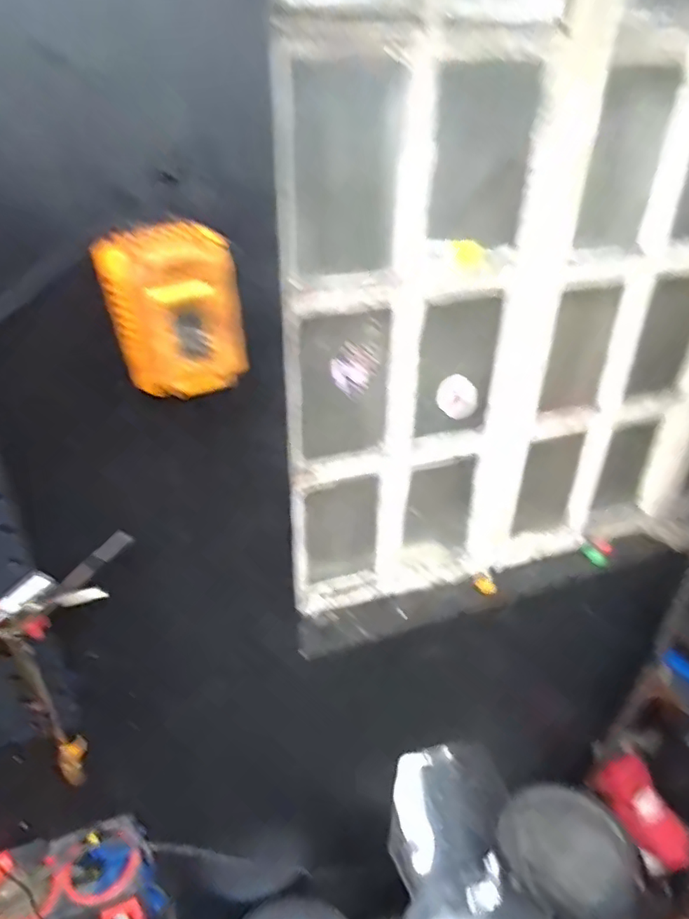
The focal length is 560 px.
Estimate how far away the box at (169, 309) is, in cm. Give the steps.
Endpoints: (152, 224), (199, 397)
Physical span ≈ 14.7 cm
Apparent span = √((199 − 152)² + (397 − 224)²) = 179 px
Distance = focal length × physical span ÷ apparent span = 560 × 14.7 ÷ 179 = 46.0 cm
